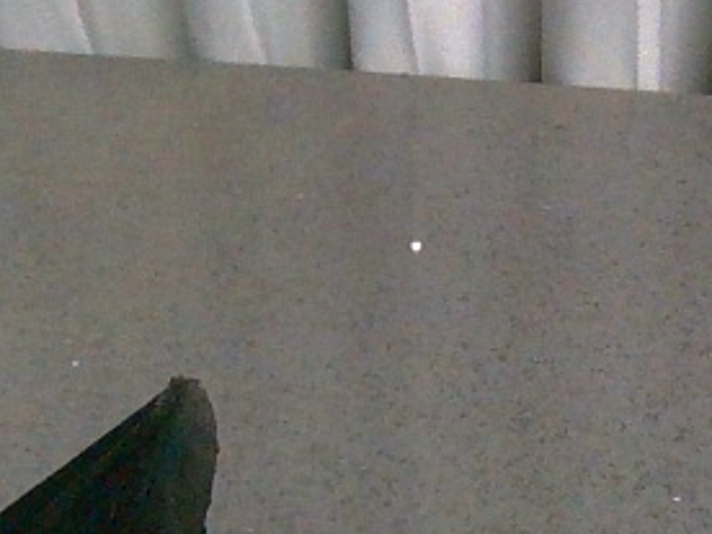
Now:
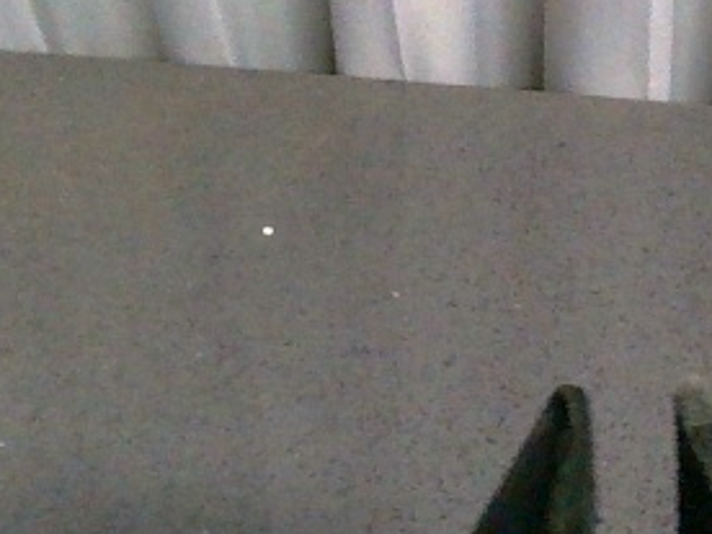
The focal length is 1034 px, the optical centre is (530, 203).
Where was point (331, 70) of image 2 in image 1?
[349, 66]
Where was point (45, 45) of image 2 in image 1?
[82, 41]
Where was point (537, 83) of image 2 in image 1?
[537, 76]
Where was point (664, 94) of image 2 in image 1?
[652, 84]
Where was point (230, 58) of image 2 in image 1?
[256, 55]
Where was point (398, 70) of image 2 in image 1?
[411, 66]
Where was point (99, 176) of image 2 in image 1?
[138, 153]
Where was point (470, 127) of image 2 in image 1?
[475, 112]
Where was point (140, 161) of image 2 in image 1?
[175, 140]
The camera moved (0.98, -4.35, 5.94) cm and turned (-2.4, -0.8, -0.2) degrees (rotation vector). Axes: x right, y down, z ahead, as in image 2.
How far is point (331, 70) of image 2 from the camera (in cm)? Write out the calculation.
Same point in image 1: (349, 66)
Lens distortion: small
Corrected for the turn = (349, 66) rotated by (2.4, 0.8, 0.2) degrees = (363, 21)
Disparity in y = 21 - 70 = -49 px
Pixels from centre = 21 - 203 = -182 px
Depth = (focal length * move down - pixels from centre * move ahead) / disparity = (1034 * (-4.35) - (-182) * 5.94) / (-49) = (-4497.9 - (-1081.08)) / (-49) = -3416.82 / (-49) = 69.7 cm
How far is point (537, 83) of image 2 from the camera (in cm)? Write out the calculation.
Same point in image 1: (537, 76)
Lens distortion: small
Corrected for the turn = (537, 76) rotated by (2.4, 0.8, 0.2) degrees = (552, 32)
Disparity in y = 32 - 83 = -51 px
Pixels from centre = 32 - 203 = -171 px
Depth = (focal length * move down - pixels from centre * move ahead) / disparity = (1034 * (-4.35) - (-171) * 5.94) / (-51) = (-4497.9 - (-1015.74)) / (-51) = -3482.16 / (-51) = 68.3 cm
